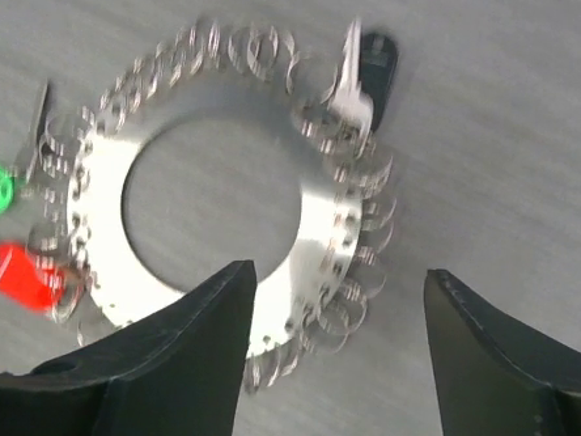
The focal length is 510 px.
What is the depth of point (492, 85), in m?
0.232
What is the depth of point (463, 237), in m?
0.230
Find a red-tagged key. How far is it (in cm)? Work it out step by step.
Location: (13, 274)
Edges: (12, 299), (35, 259)
Span in the image = √((35 − 12)² + (299 − 259)²) = 46 px
True span ≈ 2.1 cm
Depth = focal length × true span / span in the image = 510 × 2.1 / 46 = 23.3 cm
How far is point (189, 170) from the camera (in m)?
0.239
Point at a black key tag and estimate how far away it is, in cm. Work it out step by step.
Location: (380, 51)
Edges: (374, 131), (380, 32)
Span in the image = √((380 − 374)² + (131 − 32)²) = 99 px
True span ≈ 4.6 cm
Depth = focal length × true span / span in the image = 510 × 4.6 / 99 = 23.7 cm
